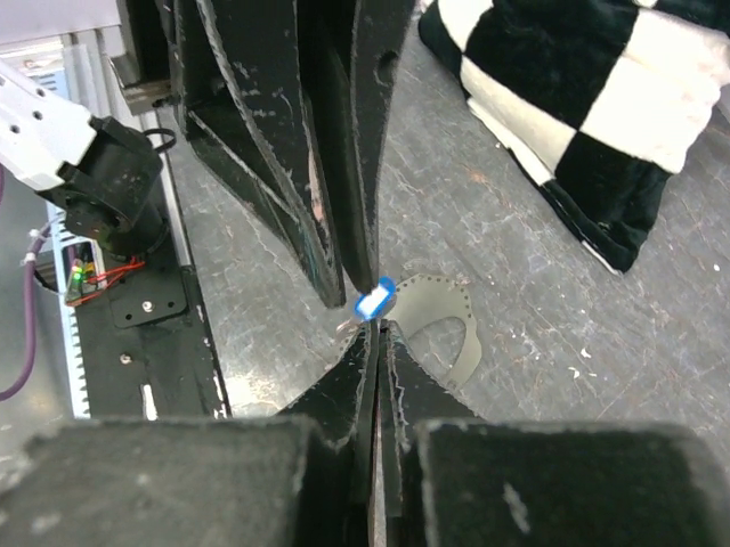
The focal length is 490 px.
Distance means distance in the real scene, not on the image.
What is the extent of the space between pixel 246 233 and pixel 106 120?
0.17m

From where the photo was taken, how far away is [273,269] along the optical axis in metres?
0.52

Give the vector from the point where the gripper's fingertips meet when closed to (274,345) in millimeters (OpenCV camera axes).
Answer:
(-92, 54, 336)

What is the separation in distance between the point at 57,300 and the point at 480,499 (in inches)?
21.85

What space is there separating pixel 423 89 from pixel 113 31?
15.80 inches

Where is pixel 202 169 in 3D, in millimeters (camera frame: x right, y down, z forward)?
(-182, -118, 562)

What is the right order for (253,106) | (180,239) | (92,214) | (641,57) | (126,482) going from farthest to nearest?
(180,239)
(641,57)
(92,214)
(253,106)
(126,482)

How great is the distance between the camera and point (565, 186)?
55.0cm

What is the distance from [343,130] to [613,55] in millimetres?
433

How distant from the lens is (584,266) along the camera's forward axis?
0.54 m

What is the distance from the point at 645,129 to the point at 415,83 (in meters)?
0.28

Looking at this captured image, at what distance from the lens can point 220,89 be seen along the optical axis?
0.15 m

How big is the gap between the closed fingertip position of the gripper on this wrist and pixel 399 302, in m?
0.36

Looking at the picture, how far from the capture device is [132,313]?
0.48m

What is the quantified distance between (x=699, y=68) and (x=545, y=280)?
0.25m

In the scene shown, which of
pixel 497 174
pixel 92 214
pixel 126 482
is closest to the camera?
pixel 126 482

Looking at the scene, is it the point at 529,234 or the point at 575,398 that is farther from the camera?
the point at 529,234

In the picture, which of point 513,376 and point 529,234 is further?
point 529,234

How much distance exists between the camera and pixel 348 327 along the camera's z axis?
0.50 meters

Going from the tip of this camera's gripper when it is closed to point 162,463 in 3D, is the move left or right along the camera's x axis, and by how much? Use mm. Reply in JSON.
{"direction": "left", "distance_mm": 17}

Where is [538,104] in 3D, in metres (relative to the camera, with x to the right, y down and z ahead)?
(0.183, -0.178, 0.509)

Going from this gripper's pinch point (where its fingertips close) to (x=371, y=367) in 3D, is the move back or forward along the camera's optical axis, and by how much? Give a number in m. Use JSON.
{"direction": "back", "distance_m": 0.045}

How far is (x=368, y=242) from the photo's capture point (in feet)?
0.54

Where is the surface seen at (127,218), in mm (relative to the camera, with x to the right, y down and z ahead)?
(-194, -45, 410)

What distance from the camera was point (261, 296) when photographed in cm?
50.5

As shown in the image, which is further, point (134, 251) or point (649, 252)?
point (649, 252)

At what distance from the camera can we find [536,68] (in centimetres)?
50.0
